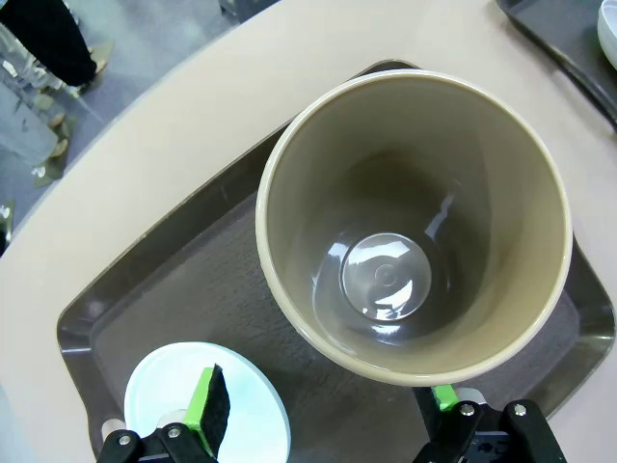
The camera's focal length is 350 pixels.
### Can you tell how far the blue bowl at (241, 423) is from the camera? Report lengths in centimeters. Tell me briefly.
Depth: 20.9 centimetres.

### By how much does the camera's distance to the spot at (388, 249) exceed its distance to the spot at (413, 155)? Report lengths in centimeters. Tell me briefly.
Approximately 6.2 centimetres.

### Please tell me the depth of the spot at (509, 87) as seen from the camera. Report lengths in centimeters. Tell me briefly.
27.2 centimetres or so.

